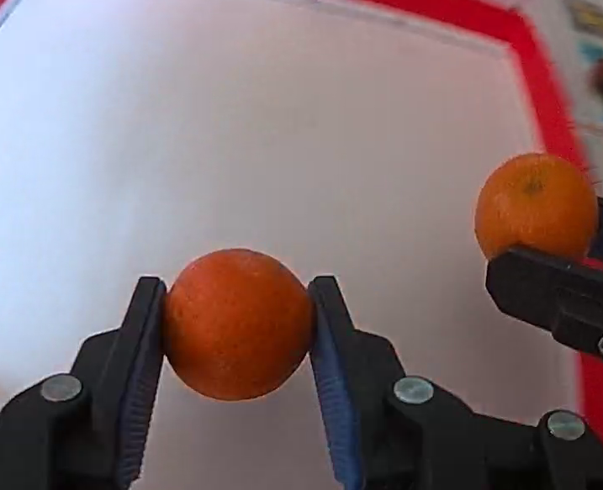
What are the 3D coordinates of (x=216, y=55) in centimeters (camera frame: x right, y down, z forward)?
(-3.4, -7.8, 20.1)

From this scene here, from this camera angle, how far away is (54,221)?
0.152 metres

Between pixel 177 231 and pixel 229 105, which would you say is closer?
pixel 177 231

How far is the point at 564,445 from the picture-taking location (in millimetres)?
69

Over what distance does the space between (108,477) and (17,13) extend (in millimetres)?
211

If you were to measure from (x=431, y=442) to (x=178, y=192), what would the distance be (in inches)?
4.81

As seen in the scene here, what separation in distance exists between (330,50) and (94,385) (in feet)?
0.599

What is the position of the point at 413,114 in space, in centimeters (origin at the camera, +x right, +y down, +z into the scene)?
(4.8, -5.3, 20.9)

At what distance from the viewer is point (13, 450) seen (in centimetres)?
6.2

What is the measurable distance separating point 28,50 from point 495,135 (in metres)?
0.206

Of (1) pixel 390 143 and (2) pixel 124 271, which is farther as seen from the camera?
(1) pixel 390 143

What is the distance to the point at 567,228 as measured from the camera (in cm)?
11.8

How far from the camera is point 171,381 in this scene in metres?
0.139

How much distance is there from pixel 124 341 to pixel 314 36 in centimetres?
17.5

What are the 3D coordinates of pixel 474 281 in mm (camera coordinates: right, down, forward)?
(61, 14, 176)

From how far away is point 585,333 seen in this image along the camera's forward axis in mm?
100

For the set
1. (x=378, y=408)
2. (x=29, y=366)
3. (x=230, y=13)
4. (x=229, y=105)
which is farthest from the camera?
(x=230, y=13)

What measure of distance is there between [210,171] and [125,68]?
6.0 cm

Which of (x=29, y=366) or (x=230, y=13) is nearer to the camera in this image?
(x=29, y=366)

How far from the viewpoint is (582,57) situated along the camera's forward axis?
27.1 cm

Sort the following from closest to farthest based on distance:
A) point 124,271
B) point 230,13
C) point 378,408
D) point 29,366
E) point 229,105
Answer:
1. point 378,408
2. point 29,366
3. point 124,271
4. point 229,105
5. point 230,13

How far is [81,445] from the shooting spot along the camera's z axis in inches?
2.80

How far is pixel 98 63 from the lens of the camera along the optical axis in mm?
187
